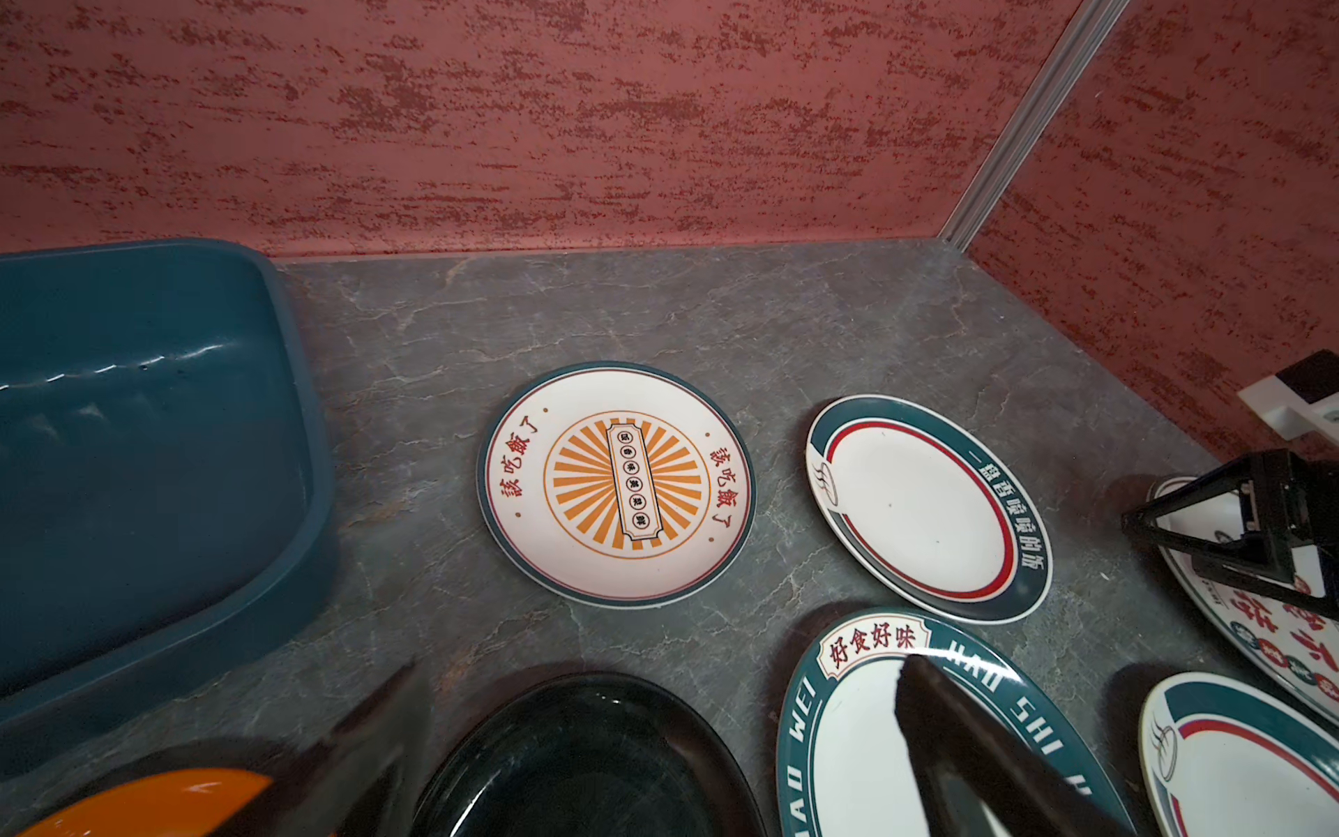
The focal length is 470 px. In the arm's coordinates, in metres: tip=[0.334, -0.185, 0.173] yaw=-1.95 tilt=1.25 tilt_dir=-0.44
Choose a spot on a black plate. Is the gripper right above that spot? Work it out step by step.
Black plate: at (597, 757)
Where the gripper would land: (594, 807)
Offset right in the image: about -0.001 m
Offset up in the image: about 0.017 m
Image right, in the arm's axes = (cos(yaw), sin(yaw)) = (cos(-1.95), sin(-1.95)) = (-0.370, -0.929)
Image up, in the arm's axes = (-sin(yaw), cos(yaw)) = (0.929, -0.370)
Move = offset right * image right + offset up * image up = -0.001 * (-0.370, -0.929) + 0.017 * (0.929, -0.370) = (0.016, -0.005) m
Goal = tip + move = (0.334, -0.185) + (0.016, -0.005) = (0.350, -0.190) m
Distance to move = sqrt(0.016^2 + (-0.005)^2) = 0.017 m
Lined up (within 0.02 m)? 0.017 < 0.02, so yes
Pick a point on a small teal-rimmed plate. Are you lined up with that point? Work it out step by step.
Small teal-rimmed plate: at (616, 469)
Where the gripper would land: (594, 807)
Offset right in the image: about -0.003 m
Offset up in the image: about 0.170 m
Image right, in the arm's axes = (cos(yaw), sin(yaw)) = (cos(-1.95), sin(-1.95)) = (-0.370, -0.929)
Image up, in the arm's axes = (-sin(yaw), cos(yaw)) = (0.929, -0.370)
Move = offset right * image right + offset up * image up = -0.003 * (-0.370, -0.929) + 0.170 * (0.929, -0.370) = (0.159, -0.060) m
Goal = tip + move = (0.334, -0.185) + (0.159, -0.060) = (0.493, -0.245) m
Distance to move = sqrt(0.159^2 + (-0.060)^2) = 0.170 m
Lined up (within 0.02 m)? 0.170 >= 0.02, so no
